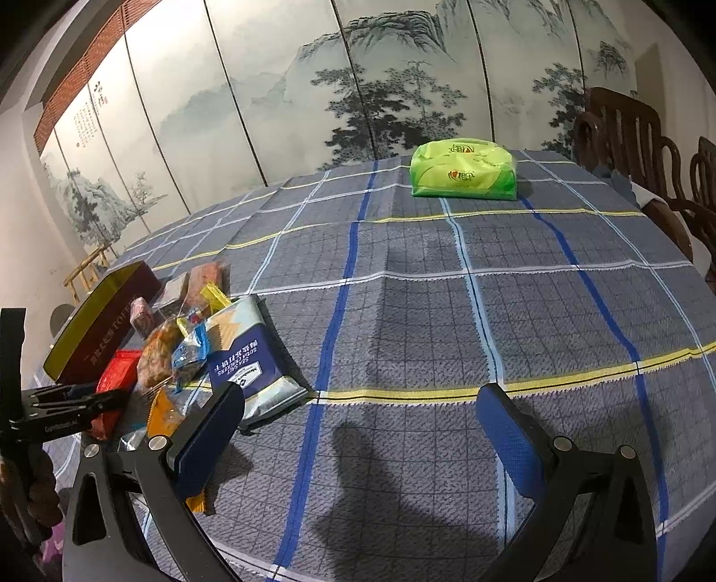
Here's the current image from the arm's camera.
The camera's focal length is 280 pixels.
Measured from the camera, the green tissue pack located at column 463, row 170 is 29 cm away.
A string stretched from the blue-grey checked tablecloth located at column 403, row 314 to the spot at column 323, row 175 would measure 44 cm.
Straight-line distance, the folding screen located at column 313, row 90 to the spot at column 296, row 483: 111 cm.
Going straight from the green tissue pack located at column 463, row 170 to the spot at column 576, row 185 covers 21 cm.
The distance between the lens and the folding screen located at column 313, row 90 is 78 cm.
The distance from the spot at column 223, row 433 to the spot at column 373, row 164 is 54 cm.
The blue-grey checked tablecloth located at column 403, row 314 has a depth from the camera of 19 cm.
